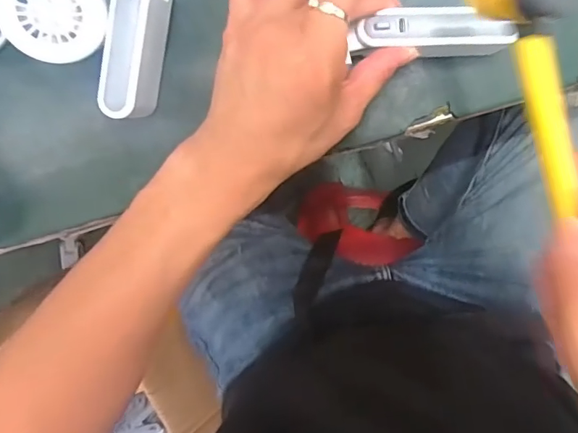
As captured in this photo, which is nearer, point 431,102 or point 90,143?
point 431,102

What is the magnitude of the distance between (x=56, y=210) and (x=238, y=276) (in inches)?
7.84

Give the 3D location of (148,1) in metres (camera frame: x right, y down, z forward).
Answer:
(-0.085, -0.133, 0.303)

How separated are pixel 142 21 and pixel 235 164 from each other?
112mm

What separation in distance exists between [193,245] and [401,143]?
0.838 metres

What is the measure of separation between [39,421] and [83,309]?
0.182 ft

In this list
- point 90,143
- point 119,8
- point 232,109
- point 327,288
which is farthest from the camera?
point 327,288

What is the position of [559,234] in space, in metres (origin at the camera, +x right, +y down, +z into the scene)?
(0.137, 0.009, 0.232)

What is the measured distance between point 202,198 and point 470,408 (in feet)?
0.726

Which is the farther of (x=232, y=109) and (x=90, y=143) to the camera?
(x=90, y=143)

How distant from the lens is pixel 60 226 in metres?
0.385

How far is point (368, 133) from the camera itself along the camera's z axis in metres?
0.337

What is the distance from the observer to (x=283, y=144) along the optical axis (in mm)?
273

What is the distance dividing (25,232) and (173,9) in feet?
0.625

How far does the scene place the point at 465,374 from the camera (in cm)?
35.2

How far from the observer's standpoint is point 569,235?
228 millimetres

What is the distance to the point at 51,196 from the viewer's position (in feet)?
1.244

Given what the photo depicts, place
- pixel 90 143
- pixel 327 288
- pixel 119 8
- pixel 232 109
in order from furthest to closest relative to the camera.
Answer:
pixel 327 288 → pixel 90 143 → pixel 119 8 → pixel 232 109

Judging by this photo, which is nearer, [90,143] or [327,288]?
[90,143]

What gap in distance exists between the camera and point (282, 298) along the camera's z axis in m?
0.514

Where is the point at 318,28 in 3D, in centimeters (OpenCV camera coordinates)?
(1.5, -9.3, 23.4)

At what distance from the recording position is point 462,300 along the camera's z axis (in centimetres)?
48.0

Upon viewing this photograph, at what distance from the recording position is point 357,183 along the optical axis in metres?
1.049
